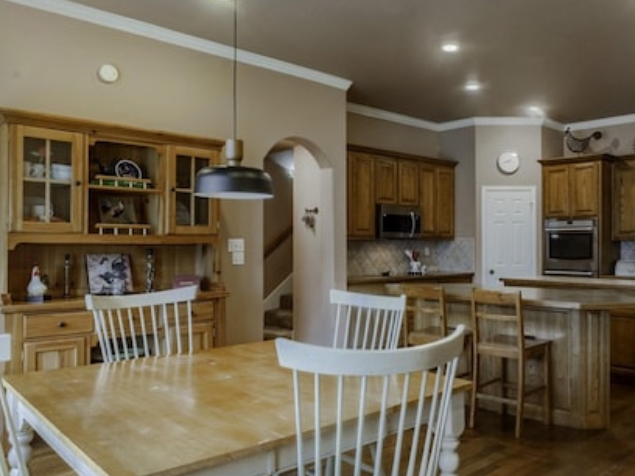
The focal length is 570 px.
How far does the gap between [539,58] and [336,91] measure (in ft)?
6.05

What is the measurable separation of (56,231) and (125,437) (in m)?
2.31

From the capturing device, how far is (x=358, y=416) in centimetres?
150

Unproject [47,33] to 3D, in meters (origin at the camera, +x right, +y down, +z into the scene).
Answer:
(-1.70, -1.31, 3.88)

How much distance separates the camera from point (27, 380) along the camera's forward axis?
7.10 feet

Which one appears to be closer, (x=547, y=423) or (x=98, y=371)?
(x=98, y=371)

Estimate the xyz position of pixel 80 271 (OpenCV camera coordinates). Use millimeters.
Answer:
(-1531, 219, 3951)

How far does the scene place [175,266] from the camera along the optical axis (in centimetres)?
431

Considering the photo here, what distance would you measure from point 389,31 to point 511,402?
273cm

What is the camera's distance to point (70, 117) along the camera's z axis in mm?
3680

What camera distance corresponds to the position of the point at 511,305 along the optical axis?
365 cm

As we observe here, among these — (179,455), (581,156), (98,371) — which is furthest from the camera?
(581,156)

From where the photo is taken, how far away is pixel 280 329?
20.8 ft

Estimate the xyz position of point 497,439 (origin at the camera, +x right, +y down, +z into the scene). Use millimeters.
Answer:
(1123, 1259, 3453)

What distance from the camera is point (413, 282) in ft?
20.2

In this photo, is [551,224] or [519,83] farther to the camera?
[551,224]

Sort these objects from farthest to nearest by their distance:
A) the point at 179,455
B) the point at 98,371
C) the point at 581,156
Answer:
1. the point at 581,156
2. the point at 98,371
3. the point at 179,455

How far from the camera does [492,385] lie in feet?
13.4

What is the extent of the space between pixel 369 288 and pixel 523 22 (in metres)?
3.14

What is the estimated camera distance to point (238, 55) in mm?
4645

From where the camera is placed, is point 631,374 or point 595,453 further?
point 631,374

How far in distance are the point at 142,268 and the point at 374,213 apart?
2.86 metres

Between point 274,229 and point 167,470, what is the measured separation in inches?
238
